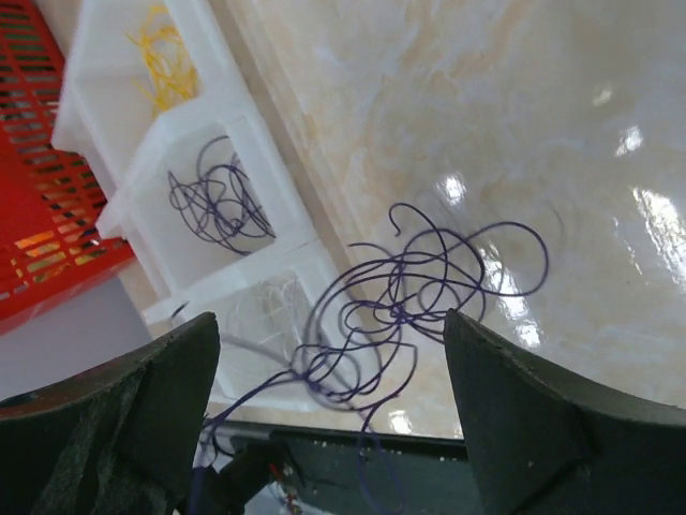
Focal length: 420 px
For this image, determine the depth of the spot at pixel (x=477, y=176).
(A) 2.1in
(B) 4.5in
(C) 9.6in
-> (C)
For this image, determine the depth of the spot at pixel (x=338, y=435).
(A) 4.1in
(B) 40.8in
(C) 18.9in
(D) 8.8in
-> (C)
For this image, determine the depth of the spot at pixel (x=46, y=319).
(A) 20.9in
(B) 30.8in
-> (B)
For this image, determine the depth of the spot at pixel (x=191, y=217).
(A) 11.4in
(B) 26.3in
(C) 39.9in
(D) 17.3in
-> (D)
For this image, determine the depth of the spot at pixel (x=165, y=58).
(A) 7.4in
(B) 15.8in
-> (B)
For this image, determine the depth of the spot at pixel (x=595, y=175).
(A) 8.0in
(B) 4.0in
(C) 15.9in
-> (A)
